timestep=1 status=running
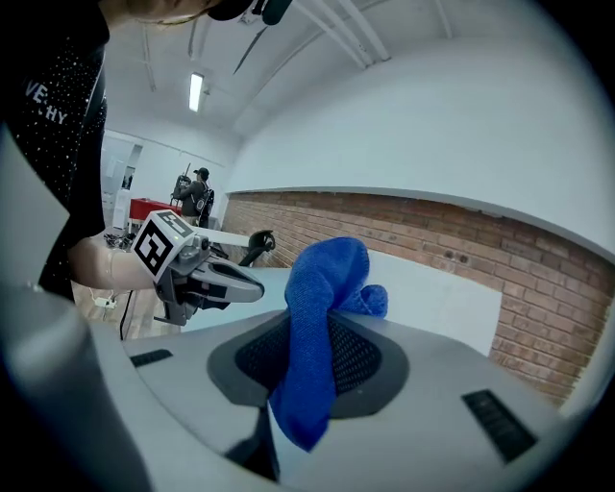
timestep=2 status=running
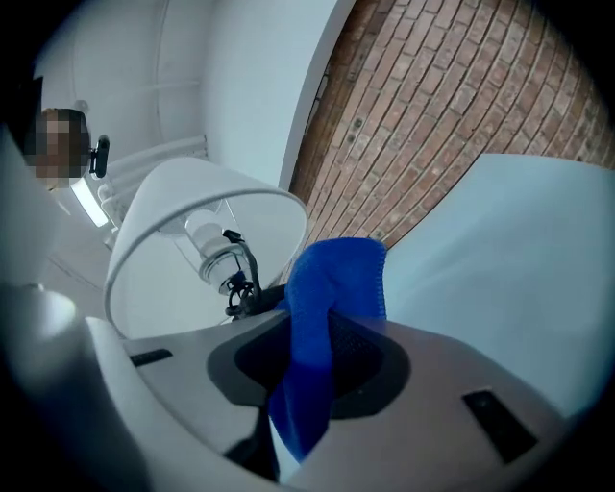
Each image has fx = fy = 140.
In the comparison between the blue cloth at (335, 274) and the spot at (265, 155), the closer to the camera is the blue cloth at (335, 274).
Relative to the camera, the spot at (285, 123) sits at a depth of 57 cm.
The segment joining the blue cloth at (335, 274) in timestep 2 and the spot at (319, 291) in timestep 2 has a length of 2 cm.
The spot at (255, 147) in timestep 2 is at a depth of 78 cm.
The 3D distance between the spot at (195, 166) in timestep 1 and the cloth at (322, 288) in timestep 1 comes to 452 cm.
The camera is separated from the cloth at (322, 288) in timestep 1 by 10 cm.
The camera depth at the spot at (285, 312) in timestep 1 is 10 cm.
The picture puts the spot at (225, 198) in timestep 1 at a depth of 359 cm.
